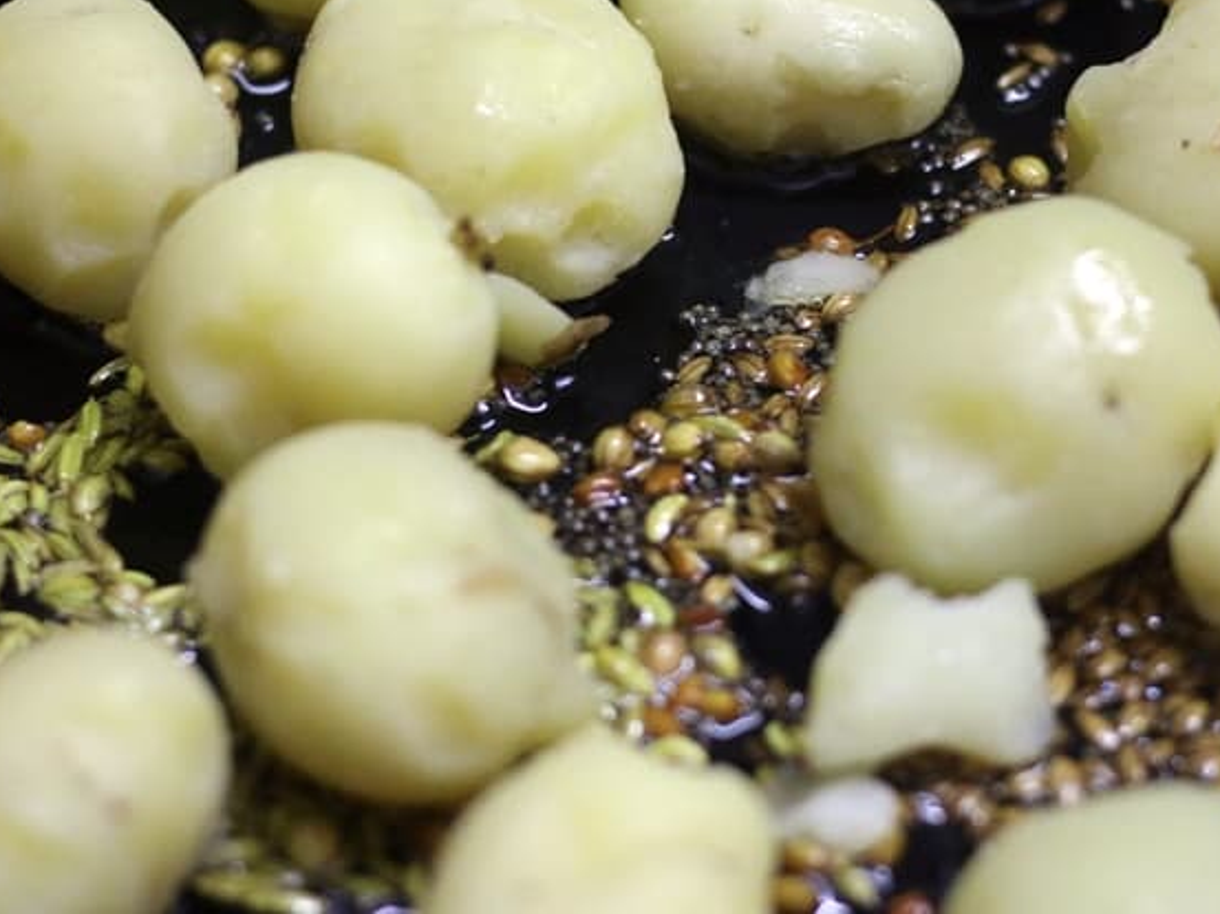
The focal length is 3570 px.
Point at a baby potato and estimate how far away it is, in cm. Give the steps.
Pixel: (1020, 400)
Opposite edges: (839, 533), (1196, 272)
Size in the image = √((1196 - 839)² + (533 - 272)²) = 442 px
True size ≈ 3.6 cm
Depth = focal length × true size / size in the image = 3570 × 3.6 / 442 = 29.1 cm
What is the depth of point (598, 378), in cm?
31.9
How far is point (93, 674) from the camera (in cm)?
27.3
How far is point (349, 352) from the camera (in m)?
0.29
